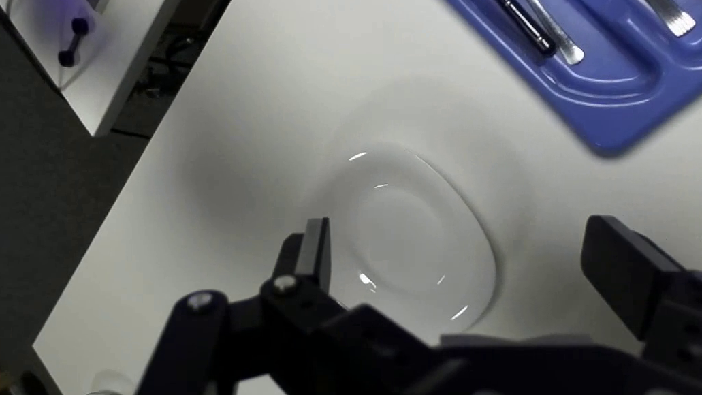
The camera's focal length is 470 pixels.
Estimate depth: point <54, 26>. A rough figure will do. Answer: 688 mm
Estimate depth: point <76, 238>. A rough figure will do. Answer: 2361 mm
Estimate depth: point <128, 337>. A rough figure will do. Answer: 859 mm
Estimate depth: point <147, 164>. A rough figure will do. Answer: 700 mm
Estimate depth: point <210, 231>. A rough figure will do. Answer: 667 mm
Estimate depth: point <278, 154>. A rough figure will do. Answer: 565 mm
Depth to point <284, 89>, please. A rough figure will do. Answer: 535 mm
Say how far point <210, 231> is from point <76, 238>. A rough figure will do. Answer: 2059 mm
